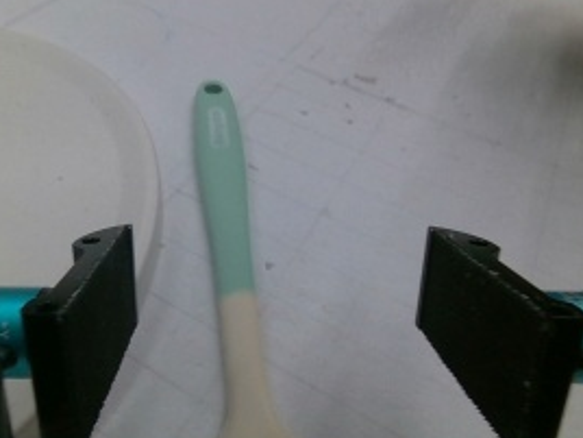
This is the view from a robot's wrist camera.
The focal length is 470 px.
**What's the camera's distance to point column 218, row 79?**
Maybe 212 millimeters.

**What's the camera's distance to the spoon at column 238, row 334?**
Maybe 131 millimeters.

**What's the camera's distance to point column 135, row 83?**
Maybe 201 millimeters.

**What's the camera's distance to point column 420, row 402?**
Maybe 131 millimeters.

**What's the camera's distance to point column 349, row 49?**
Maybe 245 millimeters.

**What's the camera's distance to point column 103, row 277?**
Maybe 80 millimeters.

